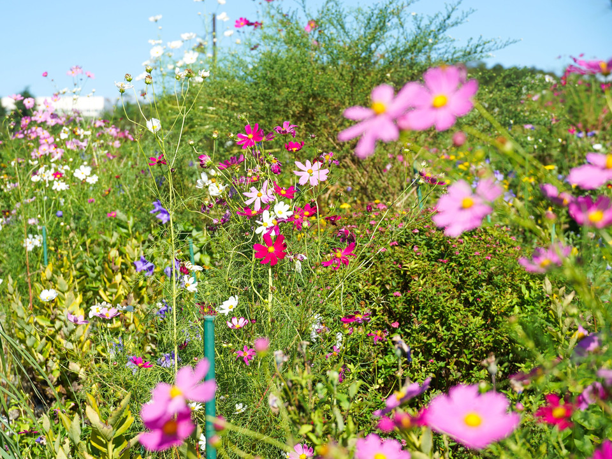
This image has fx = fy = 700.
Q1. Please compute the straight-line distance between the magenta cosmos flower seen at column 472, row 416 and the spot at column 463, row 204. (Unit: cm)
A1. approx. 17.1 cm

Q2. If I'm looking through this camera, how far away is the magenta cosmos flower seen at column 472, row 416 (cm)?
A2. approx. 56.7 cm

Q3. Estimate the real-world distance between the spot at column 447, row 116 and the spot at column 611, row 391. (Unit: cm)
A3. approx. 27.1 cm

